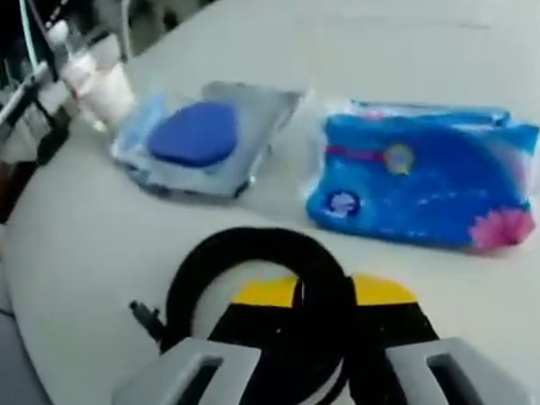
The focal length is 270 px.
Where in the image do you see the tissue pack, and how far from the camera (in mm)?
(431, 175), 130 mm

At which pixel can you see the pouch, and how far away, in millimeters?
(199, 143), 217 millimeters

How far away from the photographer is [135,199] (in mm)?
229

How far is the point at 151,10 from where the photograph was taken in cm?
294.5

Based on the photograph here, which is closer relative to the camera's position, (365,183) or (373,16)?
(365,183)

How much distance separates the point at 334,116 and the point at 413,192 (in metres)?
0.063

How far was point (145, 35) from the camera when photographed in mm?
3162

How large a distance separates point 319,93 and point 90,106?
25.8cm

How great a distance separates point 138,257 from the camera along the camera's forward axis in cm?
18.9

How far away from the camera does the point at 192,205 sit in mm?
199

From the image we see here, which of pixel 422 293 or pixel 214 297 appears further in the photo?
pixel 214 297

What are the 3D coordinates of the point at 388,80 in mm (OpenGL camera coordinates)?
(102, 105, -203)

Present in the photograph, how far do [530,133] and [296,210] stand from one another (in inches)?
5.69

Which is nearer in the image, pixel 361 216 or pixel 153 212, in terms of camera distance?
pixel 361 216

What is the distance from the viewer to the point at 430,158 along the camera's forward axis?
5.12 inches

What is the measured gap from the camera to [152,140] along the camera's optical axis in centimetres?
24.9

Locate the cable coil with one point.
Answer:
(257, 252)

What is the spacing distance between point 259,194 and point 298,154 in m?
0.040

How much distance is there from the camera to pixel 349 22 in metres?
0.297

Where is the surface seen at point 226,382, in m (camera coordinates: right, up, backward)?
(-0.012, -0.043, -0.055)
